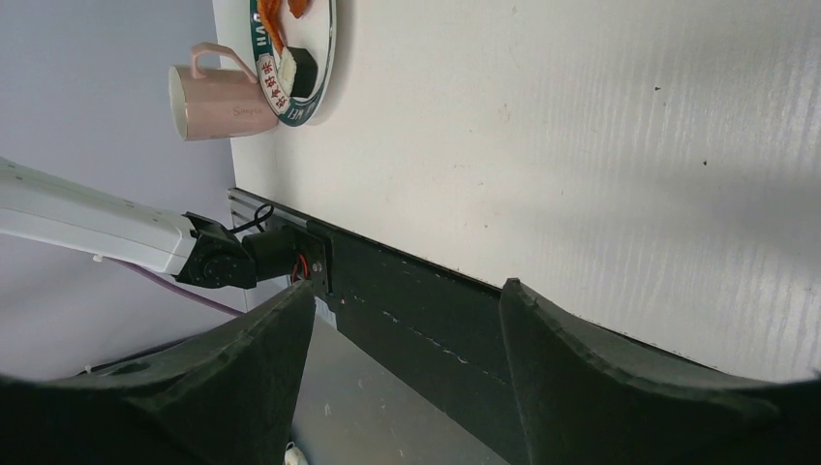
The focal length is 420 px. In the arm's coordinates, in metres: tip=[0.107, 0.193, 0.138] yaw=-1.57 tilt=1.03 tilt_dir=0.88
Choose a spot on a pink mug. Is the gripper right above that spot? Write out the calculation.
Pink mug: pixel (221, 108)
Going straight down, the gripper lands at: (595, 224)
Gap right in the image ≈ -0.409 m
Gap up in the image ≈ 0.058 m
Image right, in the arm's axes = (cos(yaw), sin(yaw)) = (cos(-1.57), sin(-1.57)) = (0.001, -1.000)
Image up, in the arm's axes = (-sin(yaw), cos(yaw)) = (1.000, 0.001)
Move = gap right × image right + gap up × image up = -0.409 × (0.001, -1.000) + 0.058 × (1.000, 0.001) = (0.058, 0.409) m
Target = tip + move = (0.107, 0.193) + (0.058, 0.409) = (0.165, 0.602) m
Distance to move = √(0.058² + 0.409²) = 0.413 m
Lined up (within 0.02 m)? 0.413 ≥ 0.02, so no
